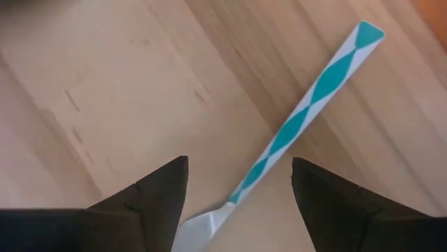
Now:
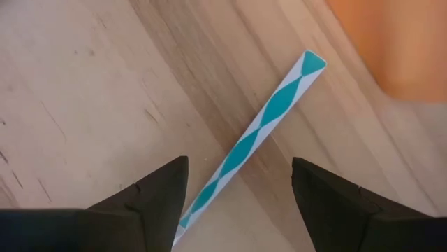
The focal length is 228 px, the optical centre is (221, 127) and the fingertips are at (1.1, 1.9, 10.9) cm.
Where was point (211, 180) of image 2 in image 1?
[261, 157]
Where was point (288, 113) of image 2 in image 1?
[341, 90]
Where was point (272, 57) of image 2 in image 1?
[322, 31]
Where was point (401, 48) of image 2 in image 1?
out of view
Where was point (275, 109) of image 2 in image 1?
[326, 86]
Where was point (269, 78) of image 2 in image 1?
[319, 53]
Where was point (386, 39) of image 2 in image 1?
out of view
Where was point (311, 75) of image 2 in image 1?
[366, 48]
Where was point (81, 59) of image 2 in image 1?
[137, 49]
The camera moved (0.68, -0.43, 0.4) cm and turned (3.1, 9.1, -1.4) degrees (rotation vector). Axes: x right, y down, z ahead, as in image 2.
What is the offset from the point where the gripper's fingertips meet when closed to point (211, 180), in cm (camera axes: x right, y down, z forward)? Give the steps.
Same point in image 1: (261, 157)
Lens distortion: small
With the camera's turn undone = (261, 157) rotated by (-3.1, -9.1, 1.4) degrees = (224, 170)
Disparity in x = 224 - 211 = 13 px
Pixels from centre = 224 - 221 = 3 px
Depth = (focal length · move right - pixels from centre · move ahead) / disparity = (228 · 0.68 - 3 · 0.4) / 13 = (155.04 - 1.2) / 13 = 153.84 / 13 = 11.8 cm
Right of the camera = (x - centre x) · depth / focal length = (211 - 221) · 11.8 / 228 = -0.5 cm
Down from the camera = (y - centre y) · depth / focal length = (180 - 127) · 11.8 / 228 = 2.7 cm
From the fingertips = (right, down, depth) - fingertips = (-0.5, 2.7, 11.8) - (1.1, 1.9, 10.9) = (-1.6, 0.8, 0.9) cm
If I closed now, would that point be between the fingertips? maybe
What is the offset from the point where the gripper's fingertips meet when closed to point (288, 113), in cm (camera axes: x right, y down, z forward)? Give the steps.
Same point in image 1: (341, 90)
Lens distortion: small
With the camera's turn undone = (341, 90) rotated by (-3.1, -9.1, 1.4) degrees = (298, 107)
Disparity in x = 298 - 288 = 10 px
Pixels from centre = 298 - 221 = 77 px
Depth = (focal length · move right - pixels from centre · move ahead) / disparity = (228 · 0.68 - 77 · 0.4) / 10 = (155.04 - 30.8) / 10 = 124.24 / 10 = 12.4 cm
Right of the camera = (x - centre x) · depth / focal length = (288 - 221) · 12.4 / 228 = 3.6 cm
Down from the camera = (y - centre y) · depth / focal length = (113 - 127) · 12.4 / 228 = -0.8 cm
From the fingertips = (right, down, depth) - fingertips = (3.6, -0.8, 12.4) - (1.1, 1.9, 10.9) = (2.5, -2.7, 1.5) cm
If I closed now, would that point be between the fingertips? no
